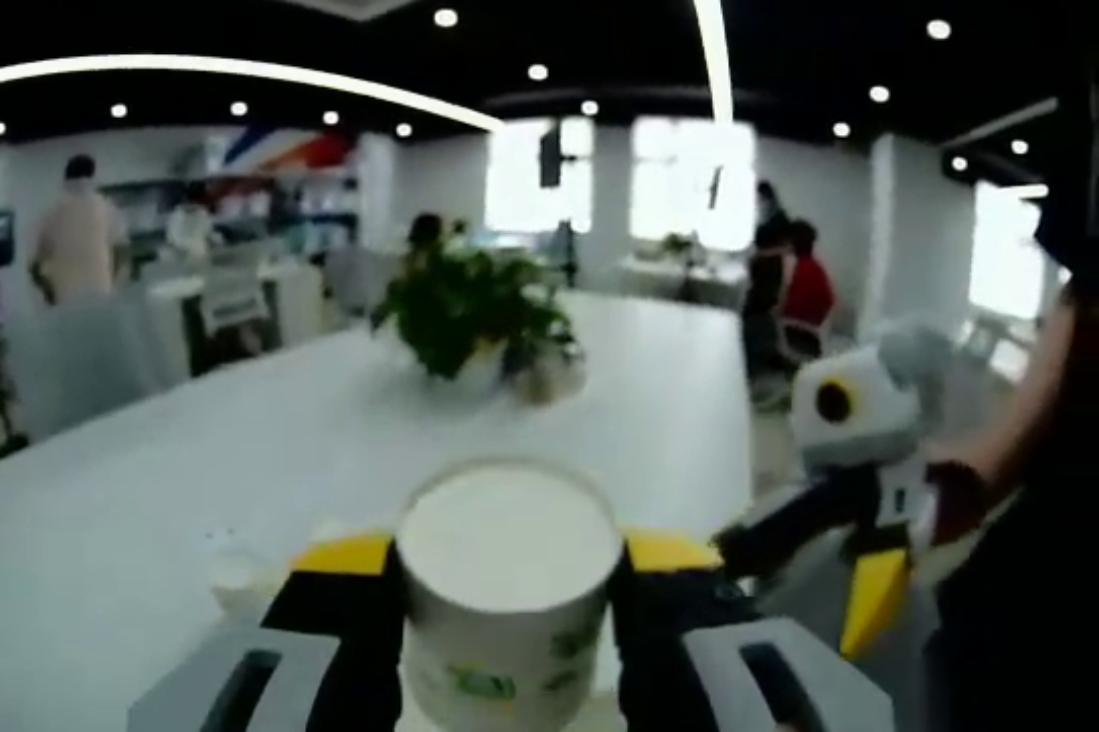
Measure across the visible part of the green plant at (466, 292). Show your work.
Real span ~ 22.1 cm
Opposite edges: (461, 248), (475, 355)
Apparent span = sqrt((475 - 461)**2 + (355 - 248)**2) = 108 px
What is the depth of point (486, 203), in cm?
575.9
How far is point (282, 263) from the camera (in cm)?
322.0
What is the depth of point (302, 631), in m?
0.06
